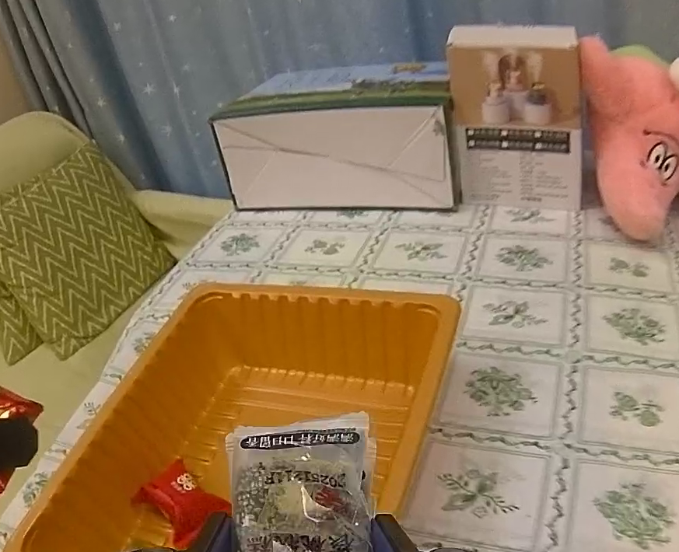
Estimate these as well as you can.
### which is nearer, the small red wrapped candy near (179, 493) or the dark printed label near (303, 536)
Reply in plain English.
That would be the dark printed label.

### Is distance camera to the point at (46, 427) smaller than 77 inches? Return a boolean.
true

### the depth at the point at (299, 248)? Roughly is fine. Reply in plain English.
24 inches from the camera.

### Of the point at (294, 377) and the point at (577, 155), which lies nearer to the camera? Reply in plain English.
the point at (294, 377)

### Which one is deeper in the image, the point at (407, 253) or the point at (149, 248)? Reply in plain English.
It's the point at (149, 248).

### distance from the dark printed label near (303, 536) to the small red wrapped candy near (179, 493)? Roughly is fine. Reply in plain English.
Looks like 10 inches.

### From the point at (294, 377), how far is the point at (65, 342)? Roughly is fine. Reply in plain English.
Roughly 34 inches.

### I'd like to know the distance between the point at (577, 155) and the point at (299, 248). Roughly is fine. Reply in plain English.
roughly 12 inches

